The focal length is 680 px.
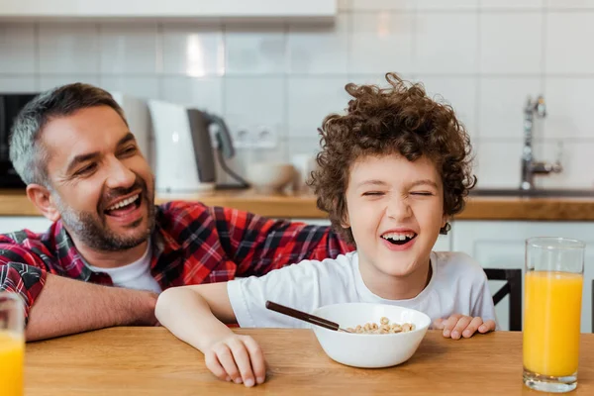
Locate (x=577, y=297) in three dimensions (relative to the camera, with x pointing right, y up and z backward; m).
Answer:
(0.33, -0.12, -0.80)

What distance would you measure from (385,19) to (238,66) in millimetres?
637

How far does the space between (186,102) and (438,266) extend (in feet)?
5.85

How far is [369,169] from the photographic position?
119 cm

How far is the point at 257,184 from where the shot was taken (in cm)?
254

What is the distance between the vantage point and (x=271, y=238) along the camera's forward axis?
167 cm

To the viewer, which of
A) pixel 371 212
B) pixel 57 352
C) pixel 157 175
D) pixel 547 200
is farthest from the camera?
pixel 157 175

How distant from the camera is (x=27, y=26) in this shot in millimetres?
2865

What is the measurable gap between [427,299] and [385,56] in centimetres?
172

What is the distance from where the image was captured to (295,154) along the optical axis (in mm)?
2828

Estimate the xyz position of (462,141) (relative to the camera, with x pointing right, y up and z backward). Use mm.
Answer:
(318, 109, -1306)

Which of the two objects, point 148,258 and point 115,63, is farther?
point 115,63

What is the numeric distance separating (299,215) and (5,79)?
4.99 ft

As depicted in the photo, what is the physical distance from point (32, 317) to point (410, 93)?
0.77 metres

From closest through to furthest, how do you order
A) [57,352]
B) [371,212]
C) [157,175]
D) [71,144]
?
[57,352] → [371,212] → [71,144] → [157,175]

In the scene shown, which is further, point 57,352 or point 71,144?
point 71,144

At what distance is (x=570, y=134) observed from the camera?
2.74m

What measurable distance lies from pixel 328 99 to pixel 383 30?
14.2 inches

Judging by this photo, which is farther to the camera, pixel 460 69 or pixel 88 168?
pixel 460 69

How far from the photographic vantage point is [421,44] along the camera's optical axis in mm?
2773

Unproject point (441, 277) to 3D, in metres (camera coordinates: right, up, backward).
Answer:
(0.27, -0.15, -1.29)

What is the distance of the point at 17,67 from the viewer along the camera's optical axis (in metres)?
2.88

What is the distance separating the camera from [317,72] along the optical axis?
282 cm
